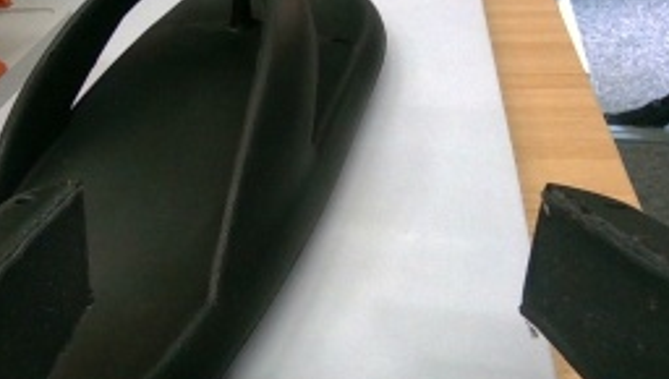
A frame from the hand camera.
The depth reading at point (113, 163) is 192 mm.
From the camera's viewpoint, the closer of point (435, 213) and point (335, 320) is point (335, 320).
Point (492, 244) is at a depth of 188 mm.
